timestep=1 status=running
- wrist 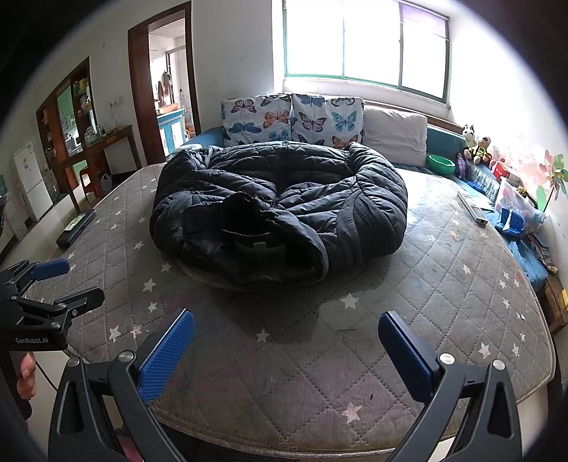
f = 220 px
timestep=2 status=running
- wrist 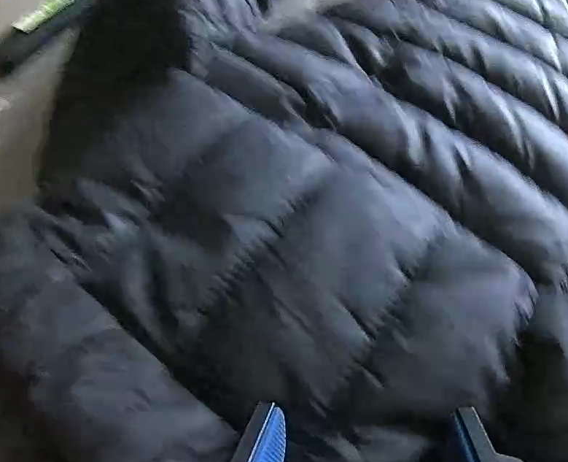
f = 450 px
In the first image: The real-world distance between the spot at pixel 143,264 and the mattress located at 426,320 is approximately 45 cm.
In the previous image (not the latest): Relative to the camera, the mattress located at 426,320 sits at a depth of 23 cm.
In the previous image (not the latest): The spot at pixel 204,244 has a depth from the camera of 24 cm.
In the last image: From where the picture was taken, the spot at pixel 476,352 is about 12 cm away.
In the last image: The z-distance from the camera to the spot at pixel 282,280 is 15 cm.
